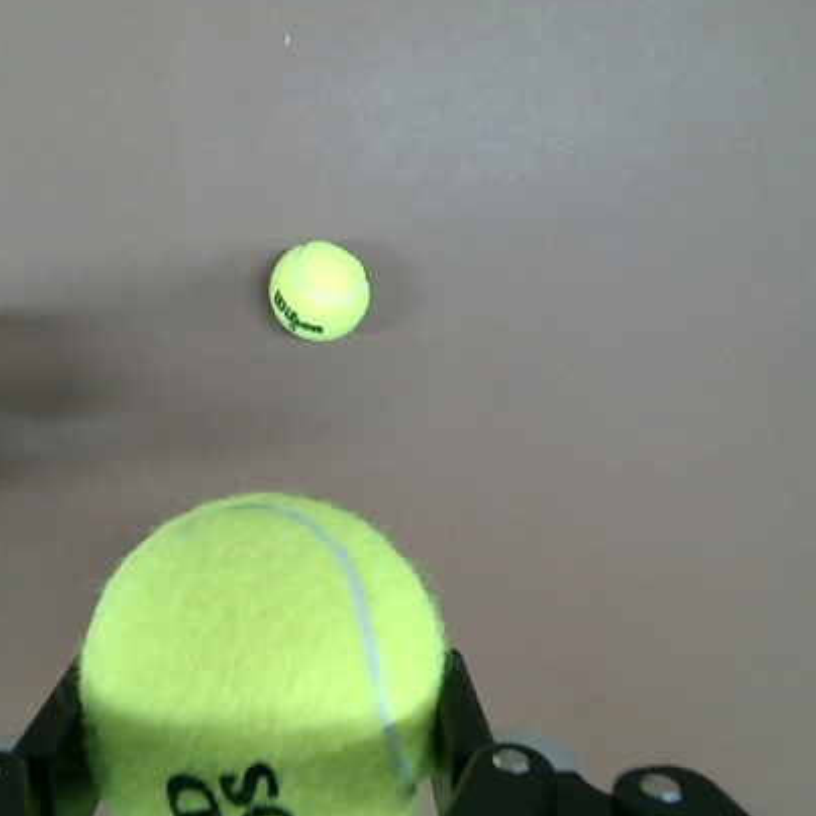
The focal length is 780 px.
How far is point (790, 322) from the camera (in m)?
0.57
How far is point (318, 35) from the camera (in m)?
0.53
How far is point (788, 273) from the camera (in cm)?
55.8
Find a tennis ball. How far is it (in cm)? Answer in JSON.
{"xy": [263, 663], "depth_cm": 11.8}
